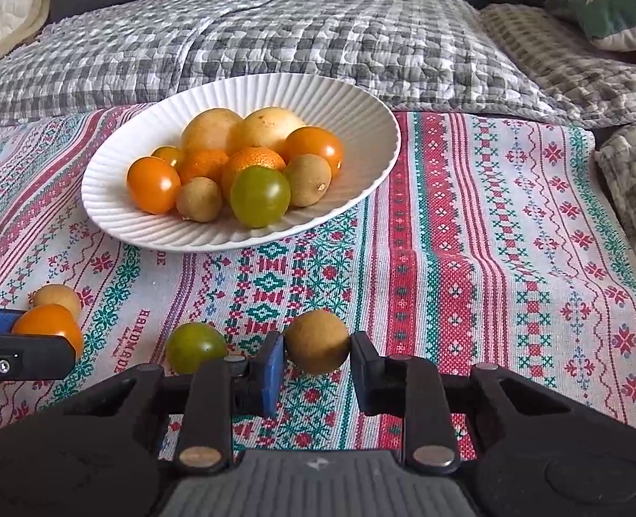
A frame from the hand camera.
Operator: Along the camera's optical axis, how much farther is the white plate near 362,138 than the green tomato near 196,346? Round it.
Robot: Approximately 9 centimetres.
Operator: Depth reading at pixel 575,410? Round it.
Robot: Approximately 6 centimetres.
Operator: The brown round fruit near 317,341 — depth? Round it.
Robot: Approximately 14 centimetres.
Operator: What is the depth value of pixel 588,379? Round it.
Robot: Approximately 15 centimetres.
Operator: Distance from the brown round fruit near 317,341 to the green tomato near 196,346? Round it.
Robot: Approximately 6 centimetres.
Operator: distance camera pixel 527,265
Round it.
Robot: Approximately 20 centimetres.
